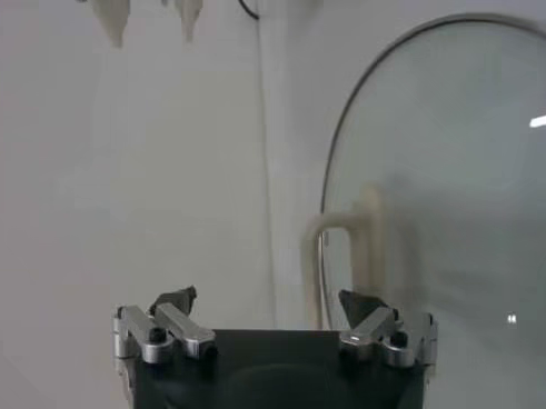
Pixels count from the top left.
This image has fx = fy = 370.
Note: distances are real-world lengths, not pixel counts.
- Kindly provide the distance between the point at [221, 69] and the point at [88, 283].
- approx 39.5 cm
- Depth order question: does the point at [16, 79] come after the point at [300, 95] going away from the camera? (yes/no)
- Yes
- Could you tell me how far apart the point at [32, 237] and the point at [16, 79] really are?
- approx 23.8 cm
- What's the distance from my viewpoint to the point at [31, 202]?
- Depth: 52.4 cm.
